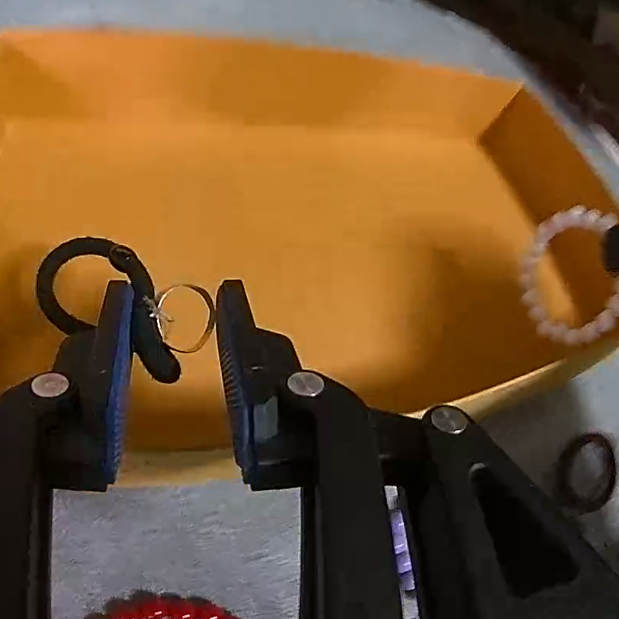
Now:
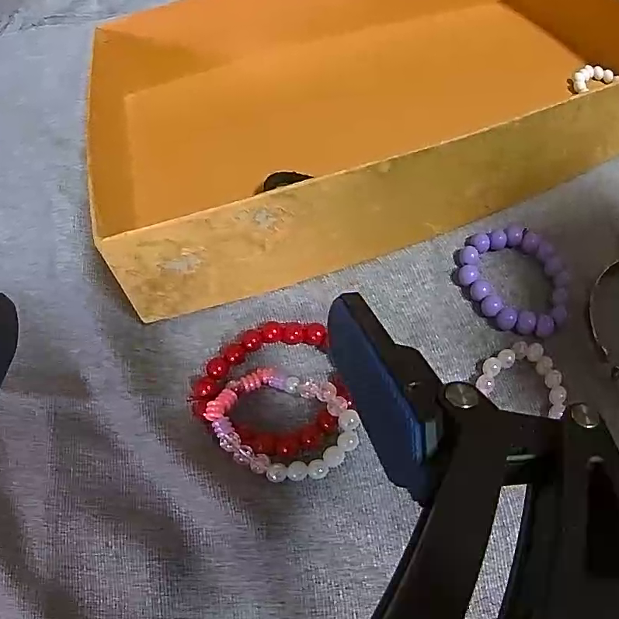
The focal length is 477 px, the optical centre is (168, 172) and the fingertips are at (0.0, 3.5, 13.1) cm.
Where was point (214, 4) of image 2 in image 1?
[134, 48]
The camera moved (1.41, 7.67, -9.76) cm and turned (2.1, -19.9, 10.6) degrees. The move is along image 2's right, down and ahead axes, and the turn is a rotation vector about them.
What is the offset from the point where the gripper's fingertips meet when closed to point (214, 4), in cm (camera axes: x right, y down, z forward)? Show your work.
Same point in image 1: (134, 48)
Lens distortion: too large to triangulate
Depth by eye ≈ 31.9 cm
Right of the camera ≈ 3.2 cm
Down from the camera ≈ -11.8 cm
From the fingertips = (right, down, depth) - fingertips = (3.2, -11.8, 31.9) - (0.0, 3.5, 13.1) = (3.2, -15.3, 18.8) cm
Between the fingers? no
